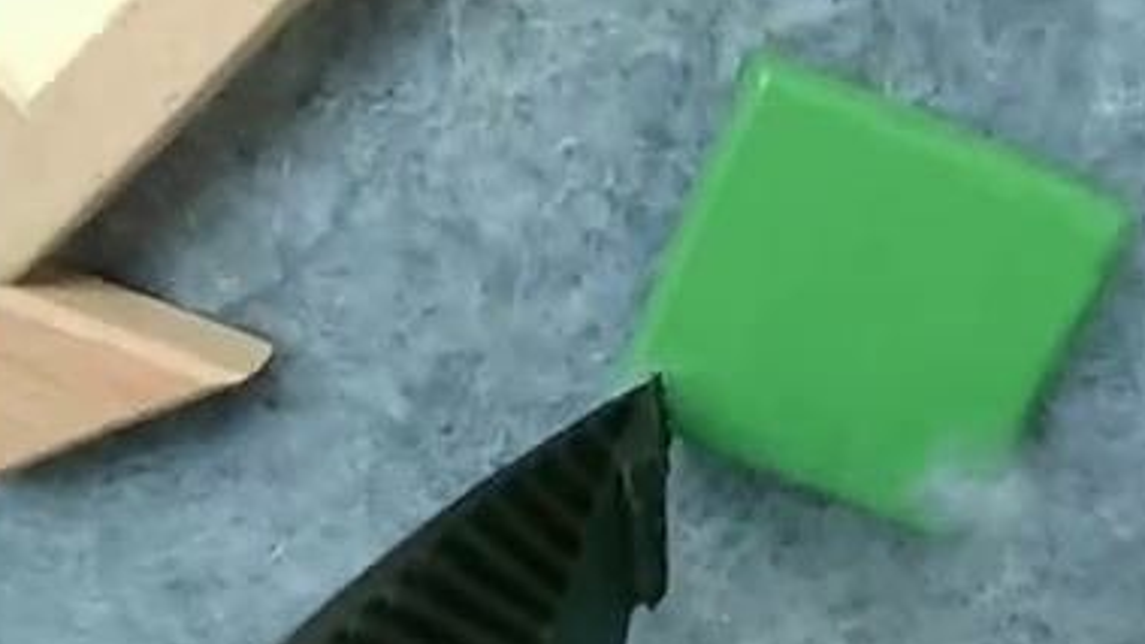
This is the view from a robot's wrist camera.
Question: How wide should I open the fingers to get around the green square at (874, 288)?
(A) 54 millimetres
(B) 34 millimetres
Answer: (B) 34 millimetres

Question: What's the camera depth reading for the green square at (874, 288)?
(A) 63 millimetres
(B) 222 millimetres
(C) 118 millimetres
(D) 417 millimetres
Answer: (C) 118 millimetres

